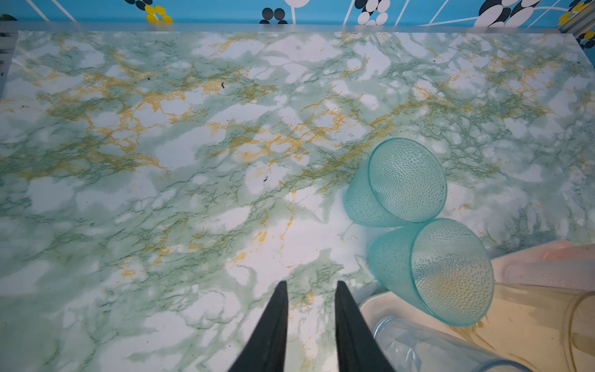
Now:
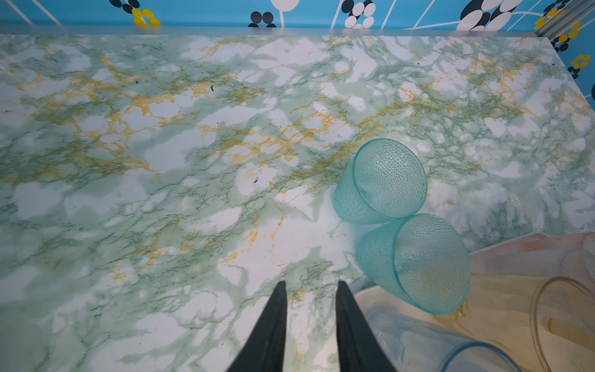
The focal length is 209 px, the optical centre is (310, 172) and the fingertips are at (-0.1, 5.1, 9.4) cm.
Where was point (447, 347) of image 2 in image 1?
[471, 364]
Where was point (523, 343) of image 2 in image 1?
[553, 362]
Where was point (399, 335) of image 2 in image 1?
[415, 346]
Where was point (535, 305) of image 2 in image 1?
[568, 321]
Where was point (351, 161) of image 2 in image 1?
[365, 161]
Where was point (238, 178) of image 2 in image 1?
[248, 176]
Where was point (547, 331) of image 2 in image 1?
[581, 351]
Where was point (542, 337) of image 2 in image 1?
[576, 357]
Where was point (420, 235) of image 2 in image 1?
[437, 240]
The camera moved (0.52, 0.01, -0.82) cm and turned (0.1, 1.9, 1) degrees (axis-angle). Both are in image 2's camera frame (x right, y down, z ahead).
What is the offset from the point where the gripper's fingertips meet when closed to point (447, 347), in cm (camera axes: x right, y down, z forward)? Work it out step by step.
In image 1: (471, 364)
Lens distortion: small
With the camera's turn undone = (471, 364) rotated by (-0.1, -1.9, -1) degrees = (464, 357)
Disparity in x = 464 - 447 = 17 px
Pixels from centre = 464 - 310 = 154 px
Depth = (focal length × move right - pixels from centre × move ahead) / disparity = (209 × 0.52 - 154 × (-0.82)) / 17 = (108.68 - (-126.28)) / 17 = 234.96 / 17 = 13.8 cm
Right of the camera ≈ 9.0 cm
Down from the camera ≈ 10.9 cm
From the fingertips = (right, down, depth) - fingertips = (9.0, 10.9, 13.8) - (-0.1, 5.1, 9.4) = (9.1, 5.8, 4.4) cm
If I closed now, would that point be between the fingertips? no
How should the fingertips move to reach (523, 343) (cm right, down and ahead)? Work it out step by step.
In image 1: (553, 362)
Lens distortion: small
With the camera's turn undone = (553, 362) rotated by (-0.1, -1.9, -1) degrees = (541, 352)
Disparity in x = 541 - 523 = 18 px
Pixels from centre = 541 - 310 = 231 px
Depth = (focal length × move right - pixels from centre × move ahead) / disparity = (209 × 0.52 - 231 × (-0.82)) / 18 = (108.68 - (-189.42)) / 18 = 298.1 / 18 = 16.6 cm
Right of the camera ≈ 16.9 cm
Down from the camera ≈ 12.8 cm
From the fingertips = (right, down, depth) - fingertips = (16.9, 12.8, 16.6) - (-0.1, 5.1, 9.4) = (17.0, 7.7, 7.2) cm
If I closed now, would that point be between the fingertips? no
